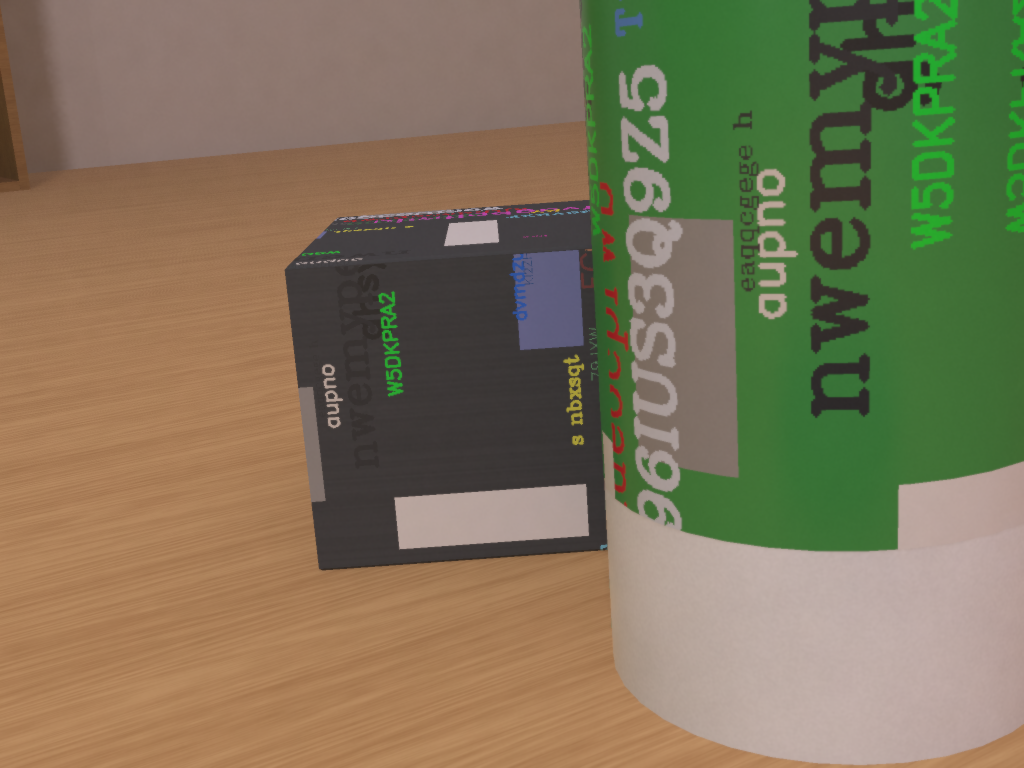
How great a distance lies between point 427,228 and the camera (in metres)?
0.347

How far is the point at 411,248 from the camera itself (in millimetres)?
308

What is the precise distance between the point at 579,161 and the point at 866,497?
4.821 ft

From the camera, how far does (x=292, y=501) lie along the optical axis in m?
0.366

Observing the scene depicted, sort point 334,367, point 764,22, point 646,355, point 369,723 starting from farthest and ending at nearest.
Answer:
point 334,367 > point 369,723 > point 646,355 > point 764,22

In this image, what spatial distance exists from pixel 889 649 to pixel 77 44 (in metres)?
2.360

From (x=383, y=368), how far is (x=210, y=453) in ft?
0.477

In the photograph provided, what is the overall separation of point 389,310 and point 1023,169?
6.00 inches

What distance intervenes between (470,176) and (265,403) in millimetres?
1063

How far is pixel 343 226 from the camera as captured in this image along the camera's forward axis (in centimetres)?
36.6

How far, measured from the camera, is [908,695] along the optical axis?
0.208 meters

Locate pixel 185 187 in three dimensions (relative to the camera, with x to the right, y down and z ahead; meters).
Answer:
(-0.447, -0.269, 1.656)

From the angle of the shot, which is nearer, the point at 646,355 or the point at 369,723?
the point at 646,355

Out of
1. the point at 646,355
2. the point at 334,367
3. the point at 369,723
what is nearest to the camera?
the point at 646,355

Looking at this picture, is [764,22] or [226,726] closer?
[764,22]

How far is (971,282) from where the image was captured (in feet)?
0.629

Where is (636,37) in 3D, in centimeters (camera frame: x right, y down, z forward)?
(2.0, -5.7, 19.9)

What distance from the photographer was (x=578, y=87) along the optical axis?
2.867m

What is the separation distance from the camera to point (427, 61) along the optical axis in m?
2.657

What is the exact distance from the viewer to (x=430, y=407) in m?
0.301

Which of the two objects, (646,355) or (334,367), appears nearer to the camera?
(646,355)

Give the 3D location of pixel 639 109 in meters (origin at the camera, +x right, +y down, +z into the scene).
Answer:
(0.021, -0.046, 0.202)

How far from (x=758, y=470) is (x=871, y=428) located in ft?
0.064
